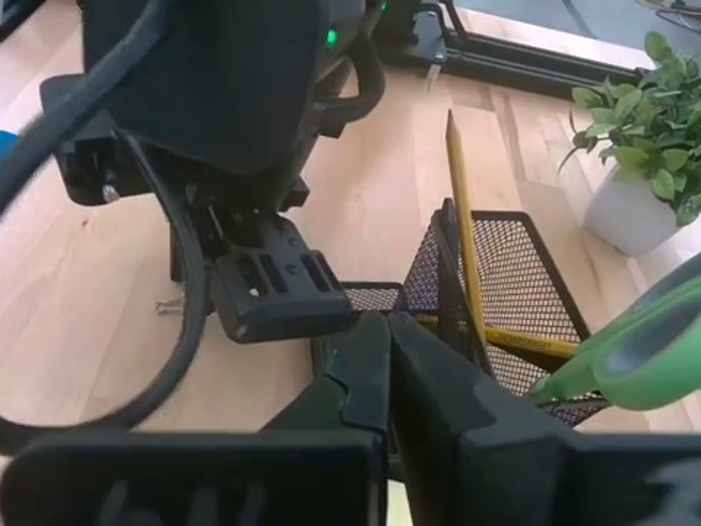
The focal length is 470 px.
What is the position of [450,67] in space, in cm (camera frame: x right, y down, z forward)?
(11.0, -21.6, 52.3)

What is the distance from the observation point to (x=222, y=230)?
205 millimetres

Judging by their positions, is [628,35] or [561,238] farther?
[628,35]

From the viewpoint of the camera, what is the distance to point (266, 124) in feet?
0.39

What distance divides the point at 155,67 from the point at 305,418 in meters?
0.10

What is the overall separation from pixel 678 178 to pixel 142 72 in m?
0.33

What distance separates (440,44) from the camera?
0.51 m

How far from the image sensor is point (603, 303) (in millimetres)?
356

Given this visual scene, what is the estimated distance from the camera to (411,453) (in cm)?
8.2

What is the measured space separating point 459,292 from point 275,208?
9.4cm

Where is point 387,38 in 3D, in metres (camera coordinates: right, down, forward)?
(0.039, -0.235, 0.495)

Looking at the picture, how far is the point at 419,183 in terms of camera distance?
1.312 feet

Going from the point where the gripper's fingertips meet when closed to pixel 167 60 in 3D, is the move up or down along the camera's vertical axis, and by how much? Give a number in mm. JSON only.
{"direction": "up", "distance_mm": 68}

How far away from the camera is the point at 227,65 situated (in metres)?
0.11

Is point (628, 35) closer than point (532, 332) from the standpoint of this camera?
No

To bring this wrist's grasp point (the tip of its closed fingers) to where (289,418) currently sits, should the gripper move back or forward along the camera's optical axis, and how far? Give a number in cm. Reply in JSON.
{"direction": "back", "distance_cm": 4.8}

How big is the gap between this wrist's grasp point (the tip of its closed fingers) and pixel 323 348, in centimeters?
16.3

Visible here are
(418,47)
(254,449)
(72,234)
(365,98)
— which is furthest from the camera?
(418,47)

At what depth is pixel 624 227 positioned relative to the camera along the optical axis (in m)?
0.38

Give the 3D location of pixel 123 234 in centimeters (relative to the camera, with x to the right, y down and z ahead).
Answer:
(-14.8, -1.9, 30.6)

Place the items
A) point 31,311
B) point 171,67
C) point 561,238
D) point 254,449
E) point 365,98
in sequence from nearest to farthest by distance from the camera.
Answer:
point 254,449 < point 171,67 < point 365,98 < point 31,311 < point 561,238

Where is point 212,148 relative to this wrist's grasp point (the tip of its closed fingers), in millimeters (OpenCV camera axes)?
(-46, -49, 15)

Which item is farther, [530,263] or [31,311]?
[31,311]

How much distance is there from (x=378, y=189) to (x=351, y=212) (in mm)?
39

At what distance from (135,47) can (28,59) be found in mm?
393

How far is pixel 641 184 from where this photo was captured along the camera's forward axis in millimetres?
333

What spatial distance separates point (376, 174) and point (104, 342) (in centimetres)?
23.9
